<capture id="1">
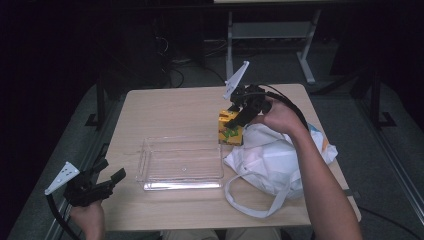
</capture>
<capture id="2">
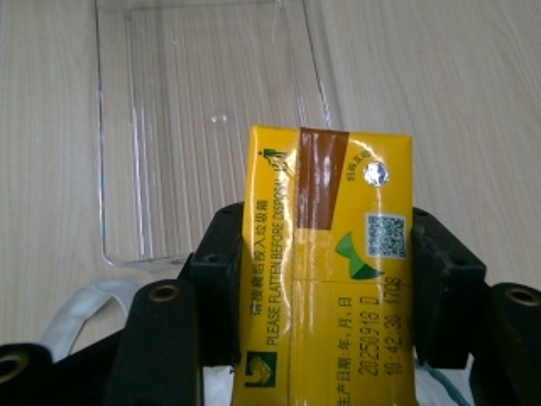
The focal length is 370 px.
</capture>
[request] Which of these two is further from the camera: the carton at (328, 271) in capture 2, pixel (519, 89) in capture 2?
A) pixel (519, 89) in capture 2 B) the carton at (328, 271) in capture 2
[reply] A)
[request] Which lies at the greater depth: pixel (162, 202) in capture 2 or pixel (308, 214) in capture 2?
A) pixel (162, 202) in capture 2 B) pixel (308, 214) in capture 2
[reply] A)
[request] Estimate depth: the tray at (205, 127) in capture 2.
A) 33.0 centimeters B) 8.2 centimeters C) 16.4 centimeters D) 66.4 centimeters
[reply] A)
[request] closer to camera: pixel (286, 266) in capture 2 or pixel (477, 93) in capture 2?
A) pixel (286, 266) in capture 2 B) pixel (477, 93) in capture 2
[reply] A)
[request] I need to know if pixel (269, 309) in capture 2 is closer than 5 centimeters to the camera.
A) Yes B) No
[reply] B)
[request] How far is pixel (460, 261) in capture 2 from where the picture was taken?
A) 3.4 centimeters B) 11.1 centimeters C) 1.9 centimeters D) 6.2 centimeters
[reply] D)
